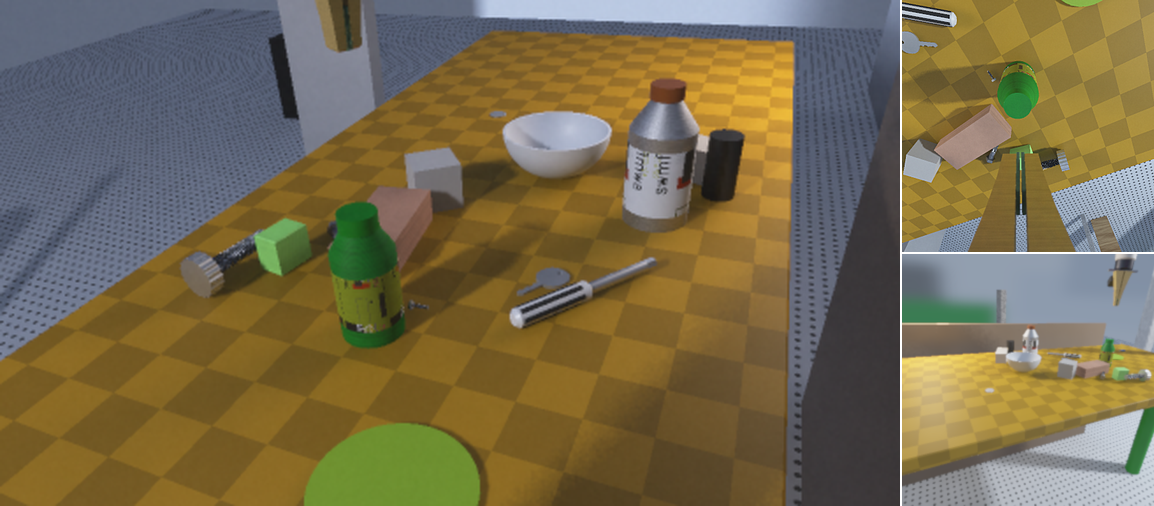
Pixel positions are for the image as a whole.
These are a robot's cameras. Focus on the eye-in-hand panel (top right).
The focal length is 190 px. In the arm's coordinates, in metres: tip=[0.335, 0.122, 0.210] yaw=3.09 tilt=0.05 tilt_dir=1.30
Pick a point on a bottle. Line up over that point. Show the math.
Bottle: at (1018, 89)
Spot straight below the gripper: (1021, 77)
Error right in the picture ≈ -0.004 m
Error up in the picture ≈ -0.007 m
Picture right, in the arm's axes = (cos(yaw), sin(yaw)) = (cos(3.09), sin(3.09)) = (-0.999, 0.052)
Picture up, in the arm's axes = (-sin(yaw), cos(yaw)) = (-0.052, -0.999)
Move = error right × picture right + error up × picture up = -0.004 × (-0.999, 0.052) + (-0.007) × (-0.052, -0.999) = (0.004, 0.007) m
Target = tip + move = (0.335, 0.122) + (0.004, 0.007) = (0.339, 0.129) m
Distance to move = √(0.004² + 0.007²) = 0.008 m
Lined up before the move (within 0.02 m)? 0.008 < 0.02, so yes
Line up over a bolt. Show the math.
Bolt: at (993, 79)
Spot straight below the gripper: (1021, 77)
Error right in the picture ≈ -0.042 m
Error up in the picture ≈ -0.021 m
Picture right, in the arm's axes = (cos(yaw), sin(yaw)) = (cos(3.09), sin(3.09)) = (-0.999, 0.052)
Picture up, in the arm's axes = (-sin(yaw), cos(yaw)) = (-0.052, -0.999)
Move = error right × picture right + error up × picture up = -0.042 × (-0.999, 0.052) + (-0.021) × (-0.052, -0.999) = (0.043, 0.019) m
Target = tip + move = (0.335, 0.122) + (0.043, 0.019) = (0.378, 0.141) m
Distance to move = √(0.043² + 0.019²) = 0.047 m
Lined up before the move (within 0.02 m)? 0.047 ≥ 0.02, so no
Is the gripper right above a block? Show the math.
Block: at (974, 137)
Spot straight below the gripper: (1021, 77)
Error right in the picture ≈ -0.077 m
Error up in the picture ≈ -0.107 m
Picture right, in the arm's axes = (cos(yaw), sin(yaw)) = (cos(3.09), sin(3.09)) = (-0.999, 0.052)
Picture up, in the arm's axes = (-sin(yaw), cos(yaw)) = (-0.052, -0.999)
Move = error right × picture right + error up × picture up = -0.077 × (-0.999, 0.052) + (-0.107) × (-0.052, -0.999) = (0.082, 0.103) m
Target = tip + move = (0.335, 0.122) + (0.082, 0.103) = (0.417, 0.225) m
Distance to move = √(0.082² + 0.103²) = 0.132 m
Lined up (within 0.02 m)? 0.132 ≥ 0.02, so no
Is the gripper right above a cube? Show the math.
Cube: at (922, 161)
Spot straight below the gripper: (1021, 77)
Error right in the picture ≈ -0.165 m
Error up in the picture ≈ -0.144 m
Picture right, in the arm's axes = (cos(yaw), sin(yaw)) = (cos(3.09), sin(3.09)) = (-0.999, 0.052)
Picture up, in the arm's axes = (-sin(yaw), cos(yaw)) = (-0.052, -0.999)
Move = error right × picture right + error up × picture up = -0.165 × (-0.999, 0.052) + (-0.144) × (-0.052, -0.999) = (0.172, 0.135) m
Target = tip + move = (0.335, 0.122) + (0.172, 0.135) = (0.507, 0.257) m
Distance to move = √(0.172² + 0.135²) = 0.219 m
Lined up (within 0.02 m)? 0.219 ≥ 0.02, so no
